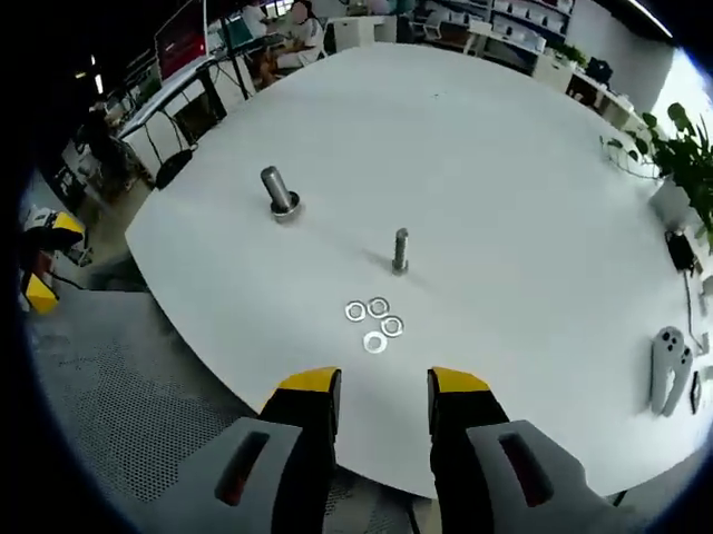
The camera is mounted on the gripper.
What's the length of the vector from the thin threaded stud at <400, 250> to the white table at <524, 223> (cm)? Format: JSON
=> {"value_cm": 17.2}
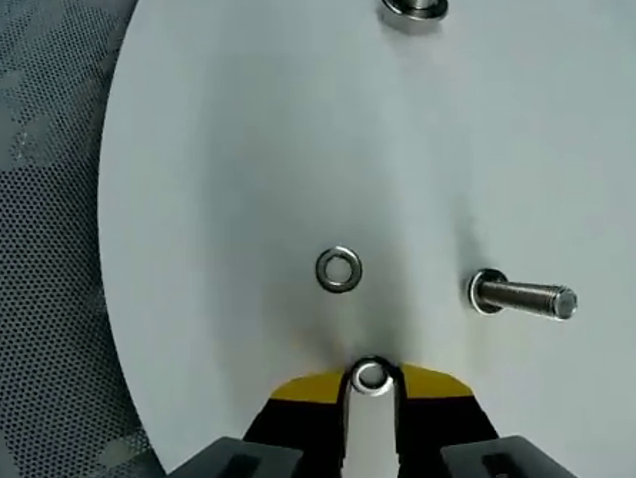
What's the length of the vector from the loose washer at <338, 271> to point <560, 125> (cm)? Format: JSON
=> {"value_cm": 14.8}
